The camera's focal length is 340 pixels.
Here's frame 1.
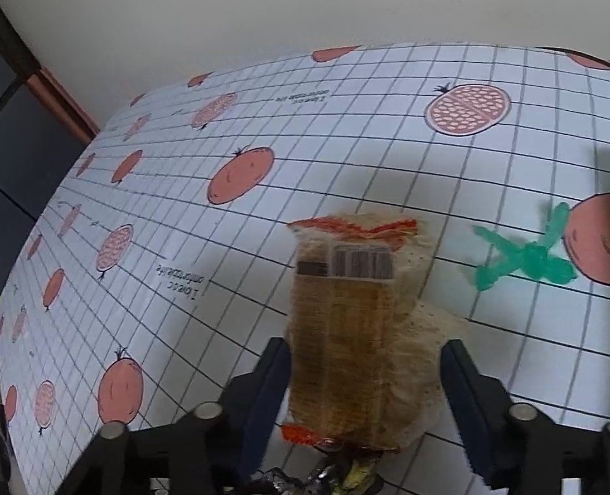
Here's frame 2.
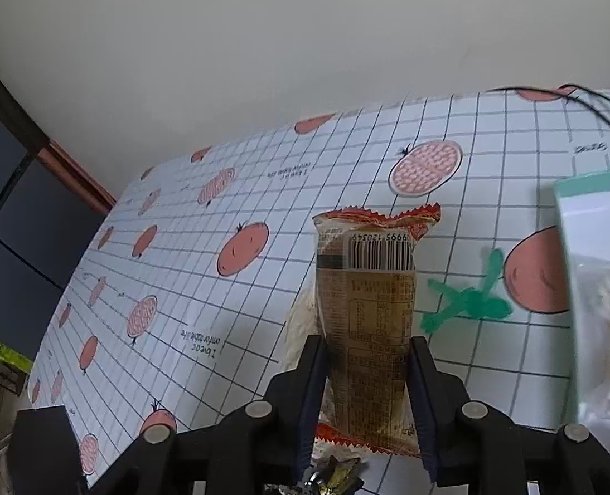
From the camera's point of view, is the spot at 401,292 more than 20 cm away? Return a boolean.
False
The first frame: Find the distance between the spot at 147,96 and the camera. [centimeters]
About 67.0 cm
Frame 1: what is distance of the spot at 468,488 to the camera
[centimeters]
About 10.7 cm
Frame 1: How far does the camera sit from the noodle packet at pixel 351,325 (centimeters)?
About 11.8 cm
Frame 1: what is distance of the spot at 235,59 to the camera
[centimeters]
About 56.7 cm
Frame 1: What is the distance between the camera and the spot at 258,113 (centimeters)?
About 35.1 cm
